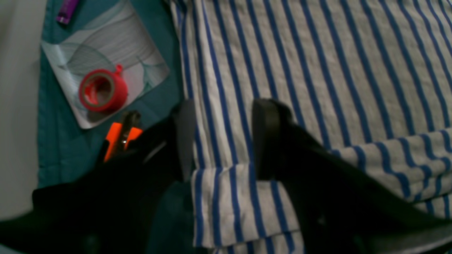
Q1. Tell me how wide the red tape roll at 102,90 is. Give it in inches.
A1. 2.0 in

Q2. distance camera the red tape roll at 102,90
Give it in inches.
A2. 8.7 in

